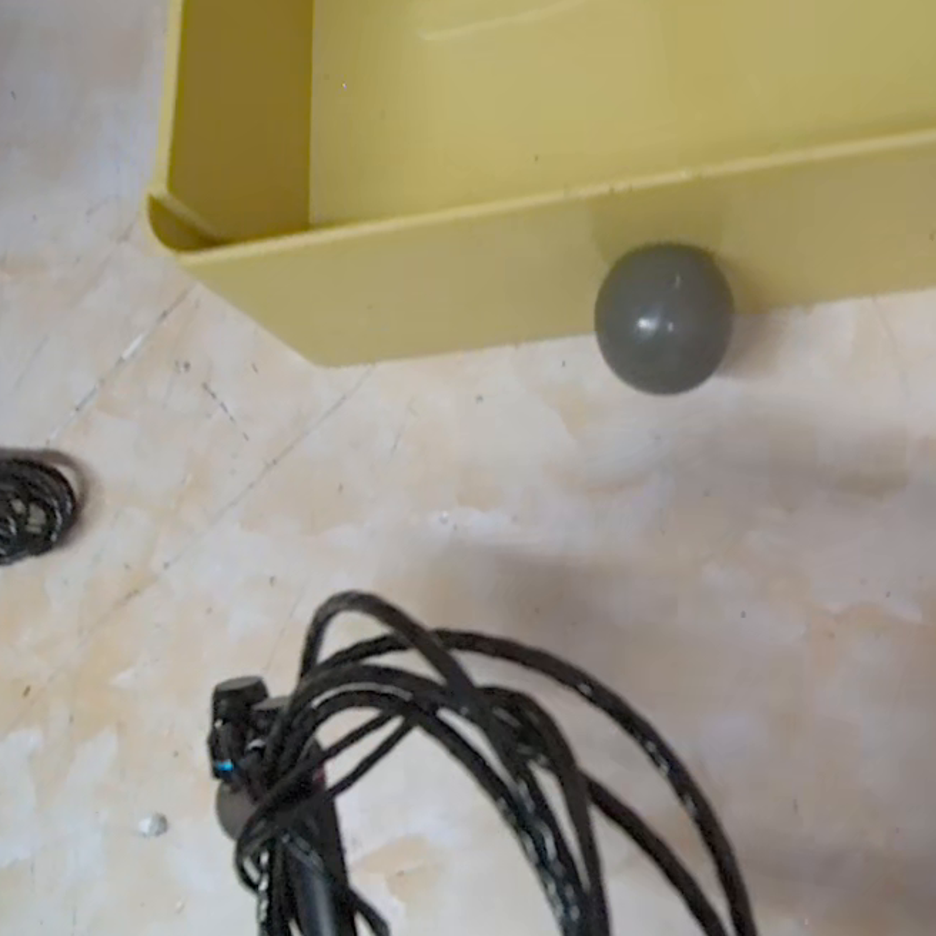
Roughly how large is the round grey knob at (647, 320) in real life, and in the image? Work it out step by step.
Physical size ~ 2.7 cm
Opposite edges: (595, 320), (732, 320)
Size in pixels = 732 - 595 = 137 px
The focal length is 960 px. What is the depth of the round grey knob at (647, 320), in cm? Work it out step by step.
Distance = focal length * physical size / size in pixels = 960 * 2.7 / 137 = 18.9 cm
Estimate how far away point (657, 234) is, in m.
0.188
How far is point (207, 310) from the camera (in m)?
0.256
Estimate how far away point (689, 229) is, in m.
0.187
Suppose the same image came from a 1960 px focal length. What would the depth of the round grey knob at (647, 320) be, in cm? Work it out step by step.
Distance = focal length * physical size / size in pixels = 1960 * 2.7 / 137 = 38.6 cm
